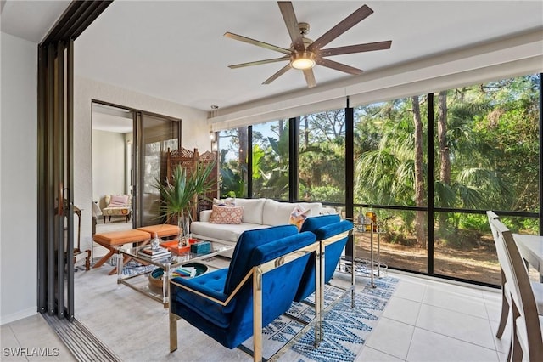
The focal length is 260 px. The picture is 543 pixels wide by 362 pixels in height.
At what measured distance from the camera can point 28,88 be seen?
2.35m

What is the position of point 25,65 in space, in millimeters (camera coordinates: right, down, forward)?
(-2210, -1042, 2348)

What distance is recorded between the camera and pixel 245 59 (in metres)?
3.20

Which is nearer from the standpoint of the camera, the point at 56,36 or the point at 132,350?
the point at 132,350

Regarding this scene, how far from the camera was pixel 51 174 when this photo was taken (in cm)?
241

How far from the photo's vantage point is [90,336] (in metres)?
2.04

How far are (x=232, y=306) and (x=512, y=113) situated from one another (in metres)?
3.54

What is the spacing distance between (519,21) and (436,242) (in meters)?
2.43

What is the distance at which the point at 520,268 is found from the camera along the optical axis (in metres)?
1.23

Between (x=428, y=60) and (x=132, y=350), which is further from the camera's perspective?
(x=428, y=60)

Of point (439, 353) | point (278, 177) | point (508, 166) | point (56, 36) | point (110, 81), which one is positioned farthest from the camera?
point (278, 177)

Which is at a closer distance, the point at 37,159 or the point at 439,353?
the point at 439,353

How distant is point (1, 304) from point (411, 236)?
14.4 feet

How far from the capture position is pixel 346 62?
10.8ft

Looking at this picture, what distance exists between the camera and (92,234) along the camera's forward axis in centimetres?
397

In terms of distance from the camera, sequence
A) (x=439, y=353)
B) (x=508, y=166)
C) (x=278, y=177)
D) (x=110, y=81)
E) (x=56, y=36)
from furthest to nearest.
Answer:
(x=278, y=177), (x=110, y=81), (x=508, y=166), (x=56, y=36), (x=439, y=353)

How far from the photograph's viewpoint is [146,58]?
10.4 feet

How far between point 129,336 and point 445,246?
354 centimetres

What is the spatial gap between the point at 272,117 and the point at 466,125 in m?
2.82

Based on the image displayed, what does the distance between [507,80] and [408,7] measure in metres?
1.64

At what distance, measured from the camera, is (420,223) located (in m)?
3.41

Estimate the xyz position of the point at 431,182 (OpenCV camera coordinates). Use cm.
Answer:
(202, 2, 329)

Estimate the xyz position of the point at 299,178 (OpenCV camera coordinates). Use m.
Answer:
(0.50, -0.04, 4.60)
